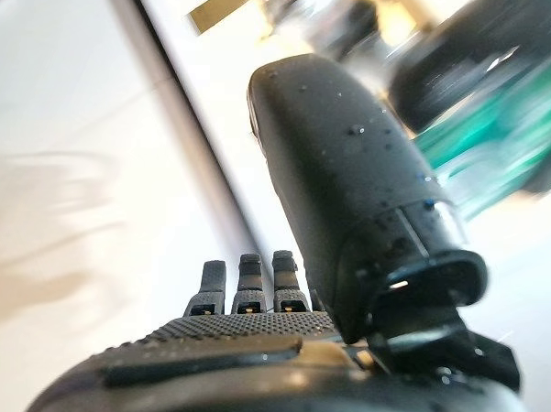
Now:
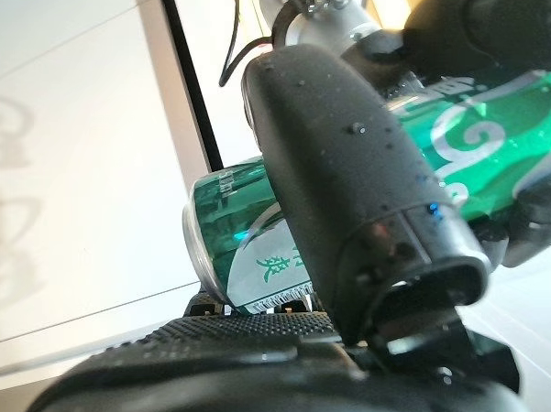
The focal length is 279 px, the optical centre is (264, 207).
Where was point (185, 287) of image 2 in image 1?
hidden
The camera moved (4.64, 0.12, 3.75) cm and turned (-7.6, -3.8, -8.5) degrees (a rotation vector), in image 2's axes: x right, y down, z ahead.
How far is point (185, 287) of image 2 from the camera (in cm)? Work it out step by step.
In image 1: hidden, so can't triangulate
Depth by eye: about 42.5 cm
